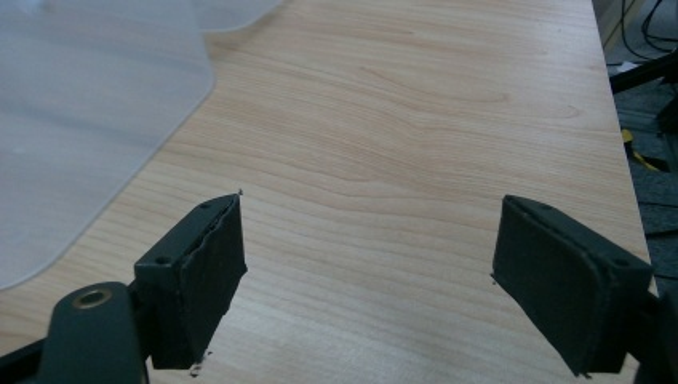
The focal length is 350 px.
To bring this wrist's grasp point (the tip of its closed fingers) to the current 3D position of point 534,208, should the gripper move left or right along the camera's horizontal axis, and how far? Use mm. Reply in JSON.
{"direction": "right", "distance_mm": 39}

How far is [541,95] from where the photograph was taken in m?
0.222

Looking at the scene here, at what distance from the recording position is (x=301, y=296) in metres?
0.143

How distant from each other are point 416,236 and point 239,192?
0.090 metres

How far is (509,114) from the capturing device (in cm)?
21.1

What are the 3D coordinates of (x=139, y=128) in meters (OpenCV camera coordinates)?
(-0.118, -0.037, 0.205)

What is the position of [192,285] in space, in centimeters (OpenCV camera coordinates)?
(-2.9, 1.8, 6.8)

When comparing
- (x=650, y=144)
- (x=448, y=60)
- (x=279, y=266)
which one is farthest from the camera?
(x=650, y=144)

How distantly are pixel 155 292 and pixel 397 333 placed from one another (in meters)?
0.096

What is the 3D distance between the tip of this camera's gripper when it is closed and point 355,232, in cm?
5.1

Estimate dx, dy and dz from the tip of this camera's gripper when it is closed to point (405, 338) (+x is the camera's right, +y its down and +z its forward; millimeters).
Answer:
(17, 49, 20)

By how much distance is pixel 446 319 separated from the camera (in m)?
0.136

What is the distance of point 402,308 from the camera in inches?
5.49

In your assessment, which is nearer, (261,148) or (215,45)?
(261,148)

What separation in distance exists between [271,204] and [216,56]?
0.144 meters

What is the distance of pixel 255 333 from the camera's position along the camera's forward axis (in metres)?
0.134

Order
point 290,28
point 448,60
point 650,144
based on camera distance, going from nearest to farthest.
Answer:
point 448,60, point 290,28, point 650,144

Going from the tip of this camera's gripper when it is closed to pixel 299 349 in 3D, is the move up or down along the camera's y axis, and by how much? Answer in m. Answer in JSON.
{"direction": "down", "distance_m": 0.053}

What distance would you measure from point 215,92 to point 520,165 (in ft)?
0.626

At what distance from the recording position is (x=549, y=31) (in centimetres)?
27.0

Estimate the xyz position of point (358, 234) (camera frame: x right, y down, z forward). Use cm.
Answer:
(0.9, 2.0, 16.1)

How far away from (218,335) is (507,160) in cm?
16.5

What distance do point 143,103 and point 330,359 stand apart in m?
0.193

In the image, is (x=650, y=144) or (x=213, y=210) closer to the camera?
(x=213, y=210)

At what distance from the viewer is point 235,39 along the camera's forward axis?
26.7 cm

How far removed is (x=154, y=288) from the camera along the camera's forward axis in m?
0.064

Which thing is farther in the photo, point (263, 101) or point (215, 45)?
point (215, 45)
